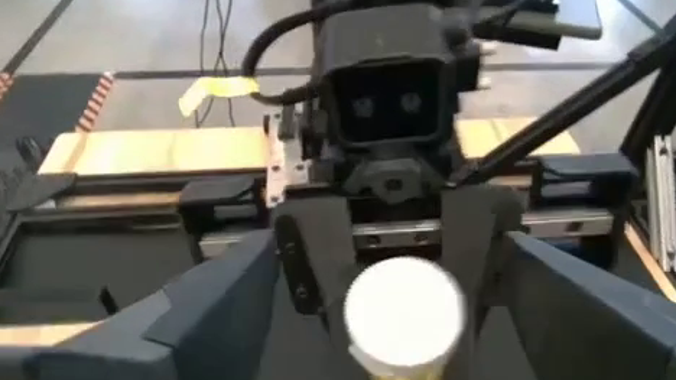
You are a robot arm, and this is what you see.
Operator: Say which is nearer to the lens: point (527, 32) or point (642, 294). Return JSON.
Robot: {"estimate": "point (642, 294)"}
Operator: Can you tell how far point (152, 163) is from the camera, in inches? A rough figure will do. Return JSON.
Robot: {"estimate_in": 25}
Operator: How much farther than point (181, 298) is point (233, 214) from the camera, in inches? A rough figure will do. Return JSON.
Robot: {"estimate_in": 5}
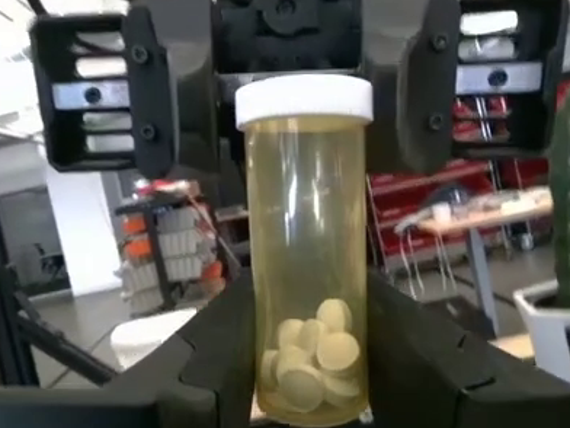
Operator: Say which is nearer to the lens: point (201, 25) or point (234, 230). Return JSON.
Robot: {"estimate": "point (201, 25)"}
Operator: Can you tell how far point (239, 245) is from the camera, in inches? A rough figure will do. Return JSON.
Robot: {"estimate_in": 151}
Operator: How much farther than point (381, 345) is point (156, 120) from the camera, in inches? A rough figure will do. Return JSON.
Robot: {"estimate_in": 3}
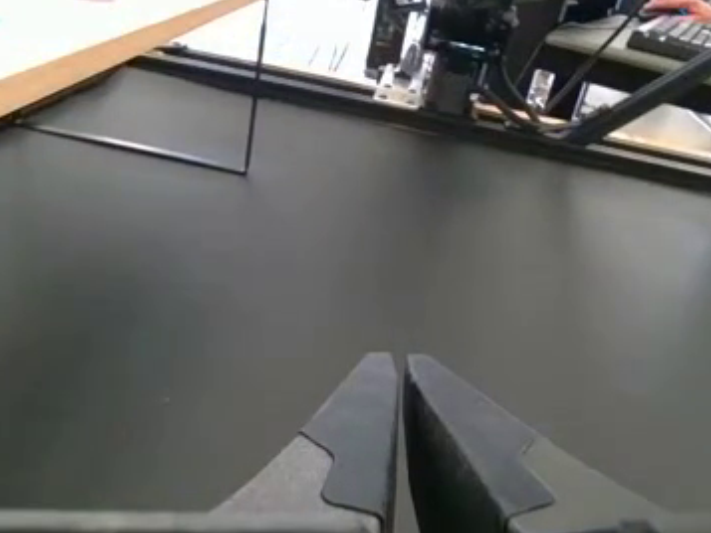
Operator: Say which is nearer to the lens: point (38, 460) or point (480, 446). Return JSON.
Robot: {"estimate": "point (480, 446)"}
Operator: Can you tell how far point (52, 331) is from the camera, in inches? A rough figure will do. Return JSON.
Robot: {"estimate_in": 12}
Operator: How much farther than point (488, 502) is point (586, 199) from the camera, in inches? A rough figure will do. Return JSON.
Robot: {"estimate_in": 21}
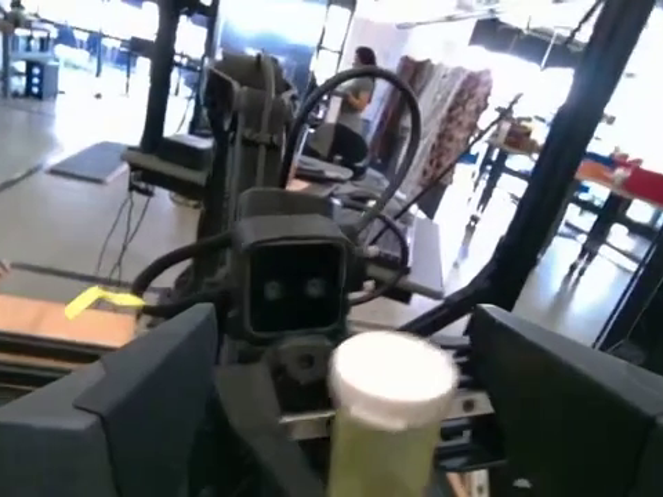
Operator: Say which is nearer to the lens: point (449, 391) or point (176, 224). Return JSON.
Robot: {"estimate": "point (449, 391)"}
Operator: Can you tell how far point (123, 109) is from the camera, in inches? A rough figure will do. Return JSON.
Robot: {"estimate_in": 194}
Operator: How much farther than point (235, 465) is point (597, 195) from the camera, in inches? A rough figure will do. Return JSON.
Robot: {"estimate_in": 146}
